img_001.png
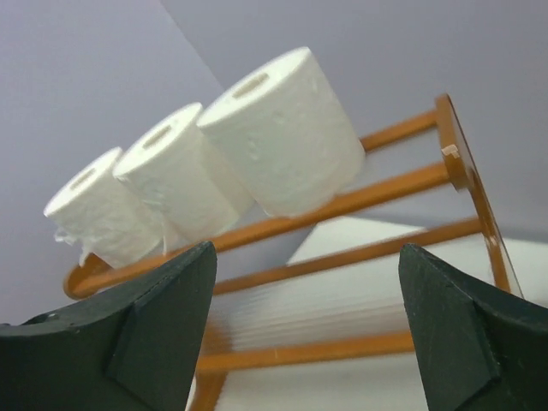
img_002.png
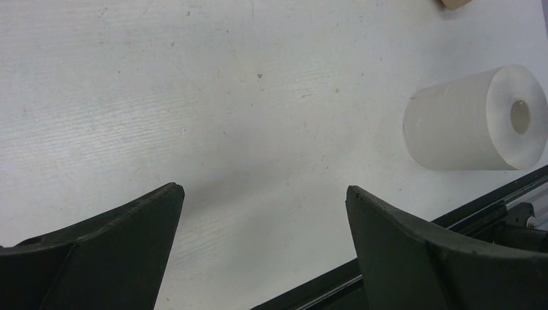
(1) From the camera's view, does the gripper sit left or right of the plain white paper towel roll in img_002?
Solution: Left.
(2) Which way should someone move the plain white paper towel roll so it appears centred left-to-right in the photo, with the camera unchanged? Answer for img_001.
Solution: Right.
